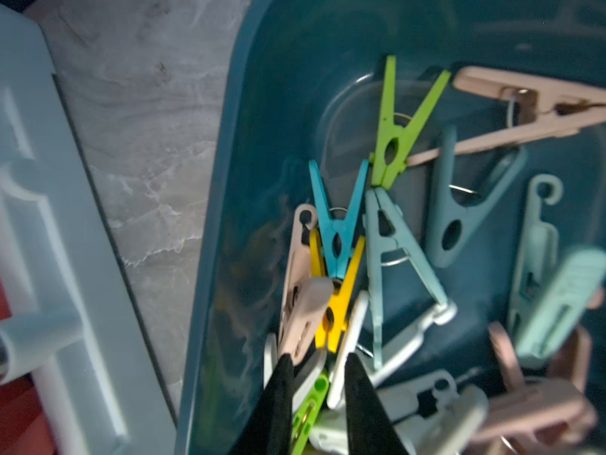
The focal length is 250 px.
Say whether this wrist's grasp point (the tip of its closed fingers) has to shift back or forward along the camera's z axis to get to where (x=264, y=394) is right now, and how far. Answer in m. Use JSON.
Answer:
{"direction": "back", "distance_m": 0.021}

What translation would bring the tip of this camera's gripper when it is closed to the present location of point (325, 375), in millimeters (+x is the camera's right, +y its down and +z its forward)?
(5, 23, 38)

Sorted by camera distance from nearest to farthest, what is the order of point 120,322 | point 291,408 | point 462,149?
point 291,408 → point 462,149 → point 120,322

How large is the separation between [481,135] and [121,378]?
225mm

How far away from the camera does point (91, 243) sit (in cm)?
16.5

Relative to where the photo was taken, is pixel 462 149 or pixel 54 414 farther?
pixel 54 414

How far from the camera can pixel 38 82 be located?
0.554 feet

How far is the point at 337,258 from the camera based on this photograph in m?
0.124

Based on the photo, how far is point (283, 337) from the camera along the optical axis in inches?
5.04

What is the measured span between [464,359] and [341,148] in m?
0.114

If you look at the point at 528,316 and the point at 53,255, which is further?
the point at 53,255

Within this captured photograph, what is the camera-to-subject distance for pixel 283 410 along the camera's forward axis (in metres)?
0.072

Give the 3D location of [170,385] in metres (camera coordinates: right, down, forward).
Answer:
(-0.085, 0.095, 0.173)

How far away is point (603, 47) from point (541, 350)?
0.364 feet

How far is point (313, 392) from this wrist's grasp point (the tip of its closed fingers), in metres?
0.048

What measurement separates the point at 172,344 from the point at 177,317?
0.058 feet

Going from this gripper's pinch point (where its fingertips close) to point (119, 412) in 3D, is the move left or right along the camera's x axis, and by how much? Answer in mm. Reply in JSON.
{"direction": "left", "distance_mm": 107}

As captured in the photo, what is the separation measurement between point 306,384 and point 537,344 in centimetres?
10.4

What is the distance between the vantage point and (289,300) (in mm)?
133

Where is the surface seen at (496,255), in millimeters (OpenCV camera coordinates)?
(90, 12, 113)

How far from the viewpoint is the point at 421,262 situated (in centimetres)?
11.5

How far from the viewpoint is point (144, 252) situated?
0.173 meters

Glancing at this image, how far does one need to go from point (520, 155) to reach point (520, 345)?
0.075m

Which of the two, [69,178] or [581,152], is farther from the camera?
[69,178]

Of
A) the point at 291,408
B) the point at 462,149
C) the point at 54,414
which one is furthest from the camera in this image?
the point at 54,414

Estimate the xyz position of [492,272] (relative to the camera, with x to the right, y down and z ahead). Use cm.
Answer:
(8.9, 1.9, 11.4)

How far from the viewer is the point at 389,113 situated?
0.373 feet
